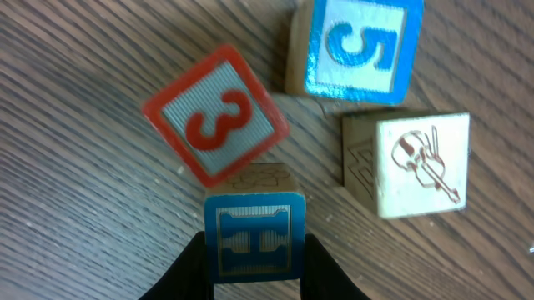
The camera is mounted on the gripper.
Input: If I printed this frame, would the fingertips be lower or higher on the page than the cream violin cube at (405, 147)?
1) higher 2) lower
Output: 2) lower
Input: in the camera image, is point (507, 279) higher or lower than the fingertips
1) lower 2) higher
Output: 1) lower
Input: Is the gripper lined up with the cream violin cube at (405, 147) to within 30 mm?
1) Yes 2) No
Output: 2) No
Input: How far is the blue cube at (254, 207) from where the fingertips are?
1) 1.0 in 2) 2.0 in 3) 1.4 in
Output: 1) 1.0 in
